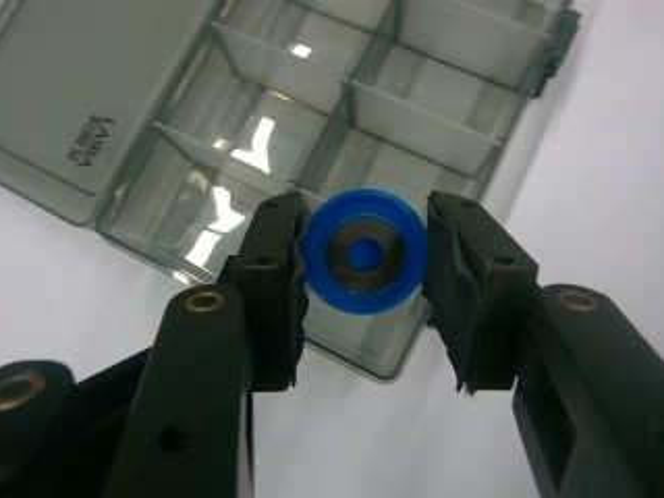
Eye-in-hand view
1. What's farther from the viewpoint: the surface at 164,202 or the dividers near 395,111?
surface at 164,202
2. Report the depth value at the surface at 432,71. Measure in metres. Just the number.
0.220
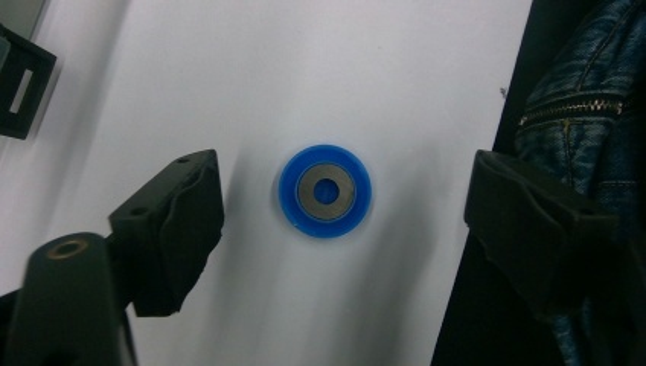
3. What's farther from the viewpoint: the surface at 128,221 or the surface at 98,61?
surface at 98,61
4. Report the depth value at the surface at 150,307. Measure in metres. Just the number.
0.067
